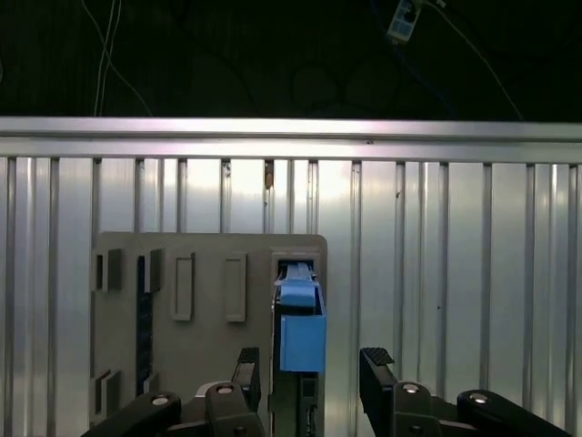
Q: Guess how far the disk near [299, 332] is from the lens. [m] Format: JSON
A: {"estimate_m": 0.170}
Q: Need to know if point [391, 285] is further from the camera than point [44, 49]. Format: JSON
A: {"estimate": false}
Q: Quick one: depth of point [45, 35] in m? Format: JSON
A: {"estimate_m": 1.168}
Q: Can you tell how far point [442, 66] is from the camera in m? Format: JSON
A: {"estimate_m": 1.134}
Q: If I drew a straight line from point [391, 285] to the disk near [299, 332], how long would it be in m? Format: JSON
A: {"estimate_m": 0.184}
